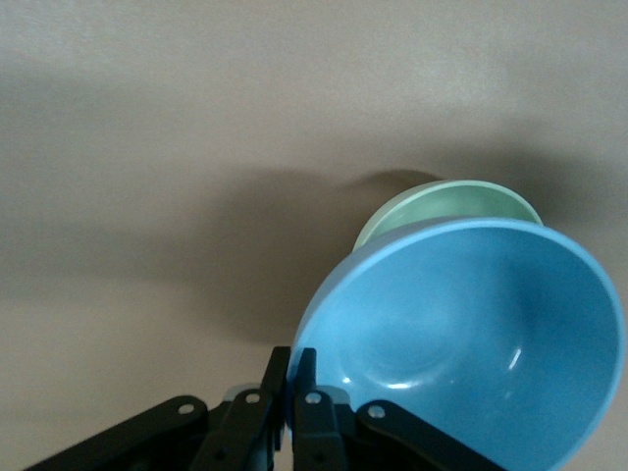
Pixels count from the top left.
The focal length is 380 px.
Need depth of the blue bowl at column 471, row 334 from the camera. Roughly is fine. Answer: 20 cm.
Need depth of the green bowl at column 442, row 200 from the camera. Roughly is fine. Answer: 25 cm.
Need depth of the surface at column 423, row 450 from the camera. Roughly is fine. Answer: 9 cm.
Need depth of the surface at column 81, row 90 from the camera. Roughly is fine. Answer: 23 cm.
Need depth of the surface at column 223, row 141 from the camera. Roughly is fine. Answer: 25 cm.
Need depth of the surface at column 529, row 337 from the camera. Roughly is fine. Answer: 19 cm.
